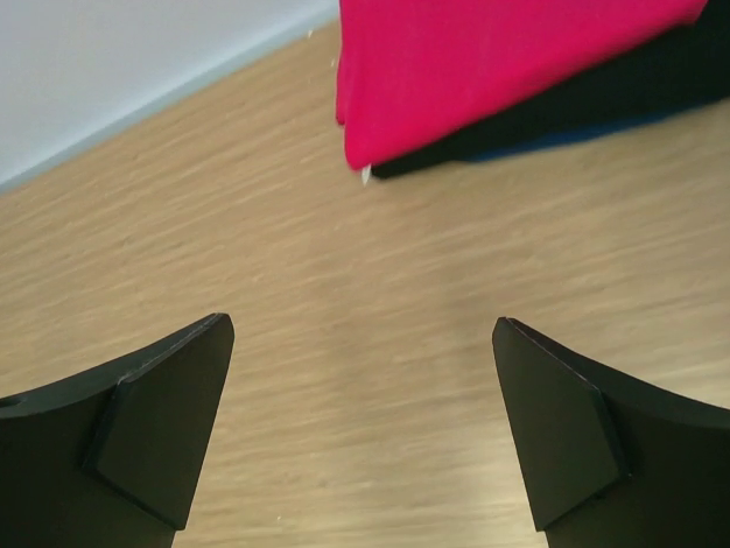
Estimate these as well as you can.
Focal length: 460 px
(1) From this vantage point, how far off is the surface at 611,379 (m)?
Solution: I'd estimate 0.092 m.
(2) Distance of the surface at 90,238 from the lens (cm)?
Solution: It's 56.7 cm away.
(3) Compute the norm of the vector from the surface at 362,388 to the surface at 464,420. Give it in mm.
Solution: About 86 mm, straight-line.
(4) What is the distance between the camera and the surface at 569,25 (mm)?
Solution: 273 mm from the camera.
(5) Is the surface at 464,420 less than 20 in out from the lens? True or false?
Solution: true
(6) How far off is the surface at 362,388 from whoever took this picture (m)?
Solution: Estimated at 0.375 m.
